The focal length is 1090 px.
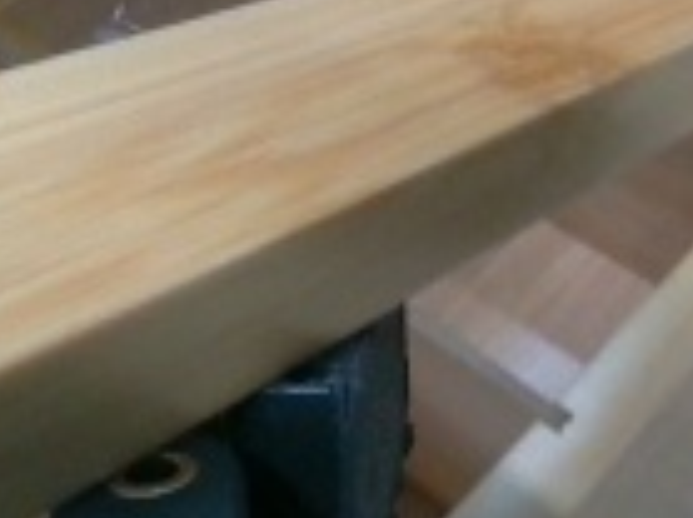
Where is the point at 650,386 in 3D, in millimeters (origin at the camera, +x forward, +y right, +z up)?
(142, 41, -17)

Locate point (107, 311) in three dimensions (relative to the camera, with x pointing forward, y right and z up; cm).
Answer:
(6.6, -1.4, -0.3)

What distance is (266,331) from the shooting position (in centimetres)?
7.5

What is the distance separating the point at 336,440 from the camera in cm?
7.4

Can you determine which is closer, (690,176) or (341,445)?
(341,445)

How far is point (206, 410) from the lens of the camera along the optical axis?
0.074 m

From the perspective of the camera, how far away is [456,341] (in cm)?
15.1

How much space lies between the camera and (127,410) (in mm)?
69

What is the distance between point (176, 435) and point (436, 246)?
24mm

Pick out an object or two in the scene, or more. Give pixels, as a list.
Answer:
- raised lid (172, 176)

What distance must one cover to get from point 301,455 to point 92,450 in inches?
0.54

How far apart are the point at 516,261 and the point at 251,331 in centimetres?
17.3

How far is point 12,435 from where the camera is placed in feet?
0.211

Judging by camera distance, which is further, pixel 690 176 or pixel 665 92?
pixel 690 176

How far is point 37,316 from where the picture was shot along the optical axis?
6.5 cm

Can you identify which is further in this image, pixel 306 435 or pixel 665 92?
pixel 665 92

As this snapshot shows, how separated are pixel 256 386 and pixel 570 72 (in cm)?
3.8

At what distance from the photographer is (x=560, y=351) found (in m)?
0.225
